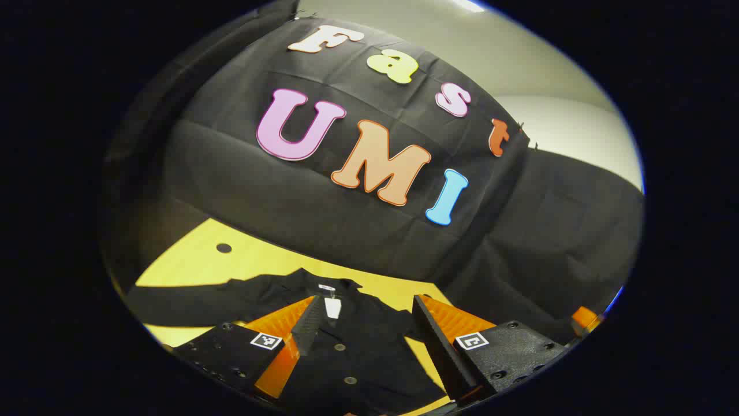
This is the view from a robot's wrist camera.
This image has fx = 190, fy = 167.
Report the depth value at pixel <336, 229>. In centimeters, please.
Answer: Its depth is about 74.4 centimeters.
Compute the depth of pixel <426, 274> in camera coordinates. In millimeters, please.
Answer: That's 914 millimeters.
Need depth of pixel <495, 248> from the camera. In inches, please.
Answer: About 29.5 inches.
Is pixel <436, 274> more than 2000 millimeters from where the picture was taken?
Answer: nope
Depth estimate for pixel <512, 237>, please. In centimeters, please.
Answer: Maybe 67.5 centimeters.
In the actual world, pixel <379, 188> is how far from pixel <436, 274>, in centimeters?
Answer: The distance is about 63.5 centimeters.
